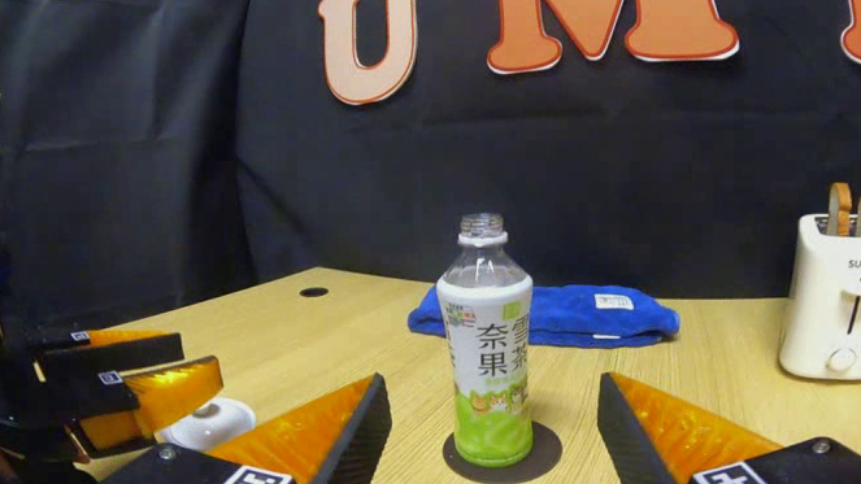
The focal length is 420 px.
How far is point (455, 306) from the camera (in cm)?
21.2
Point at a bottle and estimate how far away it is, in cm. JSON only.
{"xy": [487, 280], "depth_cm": 21.1}
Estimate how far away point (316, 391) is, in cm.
34.1
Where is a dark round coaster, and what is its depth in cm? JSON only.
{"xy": [533, 466], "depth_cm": 23.2}
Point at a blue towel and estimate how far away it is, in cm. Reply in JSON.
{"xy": [585, 317], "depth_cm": 44.6}
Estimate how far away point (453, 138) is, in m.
0.613
